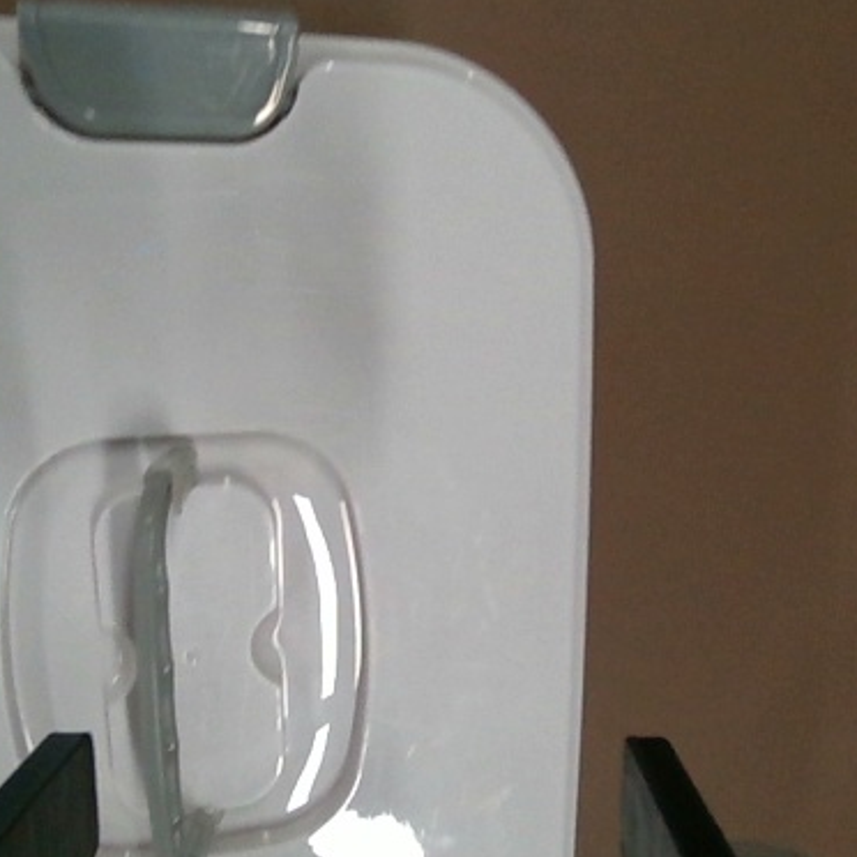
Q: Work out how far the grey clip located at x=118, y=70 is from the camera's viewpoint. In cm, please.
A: 20.9 centimeters.
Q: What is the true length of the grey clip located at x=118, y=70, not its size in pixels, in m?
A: 0.062 meters.
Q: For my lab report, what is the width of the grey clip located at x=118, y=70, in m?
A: 0.030 meters.
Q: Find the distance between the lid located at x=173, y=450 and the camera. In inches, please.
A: 9.4 inches.
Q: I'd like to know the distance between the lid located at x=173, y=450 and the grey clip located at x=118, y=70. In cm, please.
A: 9.4 centimeters.
